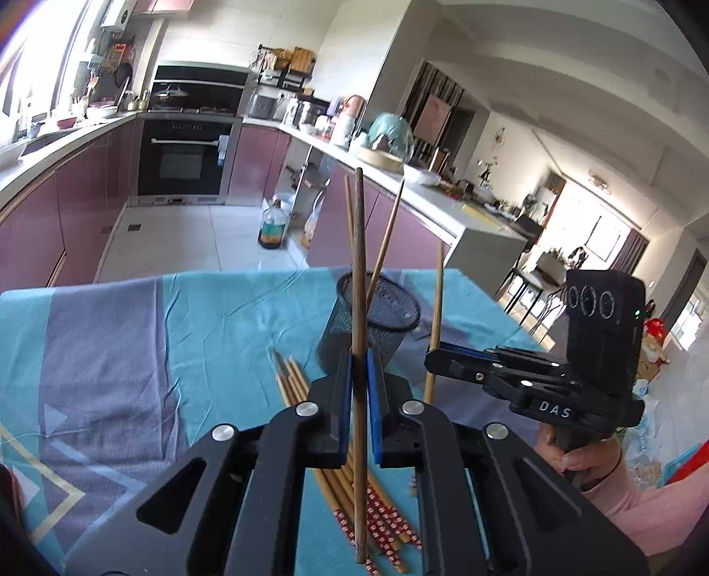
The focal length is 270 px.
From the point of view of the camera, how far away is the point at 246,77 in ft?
5.984

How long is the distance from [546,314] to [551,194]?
344.6cm

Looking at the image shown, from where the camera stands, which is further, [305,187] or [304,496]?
[305,187]

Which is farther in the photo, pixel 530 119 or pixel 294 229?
pixel 530 119

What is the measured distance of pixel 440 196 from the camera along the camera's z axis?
1109 millimetres

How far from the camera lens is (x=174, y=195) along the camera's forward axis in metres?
1.849

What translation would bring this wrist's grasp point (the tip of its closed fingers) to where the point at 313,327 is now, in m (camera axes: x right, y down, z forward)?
(-0.055, 0.017, 0.211)

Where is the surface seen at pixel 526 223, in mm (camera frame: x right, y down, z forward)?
(1997, -740, 2721)

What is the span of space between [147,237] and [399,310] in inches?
75.94

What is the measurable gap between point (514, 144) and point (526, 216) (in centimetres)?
259.8

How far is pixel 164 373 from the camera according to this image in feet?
0.672

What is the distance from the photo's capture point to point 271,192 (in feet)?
7.256

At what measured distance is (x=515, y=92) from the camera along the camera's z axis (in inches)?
97.58

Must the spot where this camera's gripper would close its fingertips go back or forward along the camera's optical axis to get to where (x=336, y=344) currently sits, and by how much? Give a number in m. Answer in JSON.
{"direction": "forward", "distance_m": 0.141}

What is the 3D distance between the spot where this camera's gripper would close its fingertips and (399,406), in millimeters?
48

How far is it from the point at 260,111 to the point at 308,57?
2.971 feet

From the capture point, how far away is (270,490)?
0.048 metres

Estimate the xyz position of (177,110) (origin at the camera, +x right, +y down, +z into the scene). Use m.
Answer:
(-1.410, -1.379, 1.446)

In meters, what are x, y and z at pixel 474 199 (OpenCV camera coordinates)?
(1.059, -0.782, 2.221)

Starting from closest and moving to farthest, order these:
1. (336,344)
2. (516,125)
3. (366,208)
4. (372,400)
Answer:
1. (372,400)
2. (336,344)
3. (366,208)
4. (516,125)

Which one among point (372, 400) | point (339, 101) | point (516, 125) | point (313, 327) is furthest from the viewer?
point (516, 125)

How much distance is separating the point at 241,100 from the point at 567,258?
5622 millimetres

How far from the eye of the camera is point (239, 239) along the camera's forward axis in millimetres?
1834

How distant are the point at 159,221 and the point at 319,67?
2.075m

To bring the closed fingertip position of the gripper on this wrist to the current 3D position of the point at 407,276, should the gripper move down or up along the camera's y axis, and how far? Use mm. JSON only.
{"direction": "up", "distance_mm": 55}

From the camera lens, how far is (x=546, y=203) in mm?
4994

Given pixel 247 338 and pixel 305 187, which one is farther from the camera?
pixel 305 187
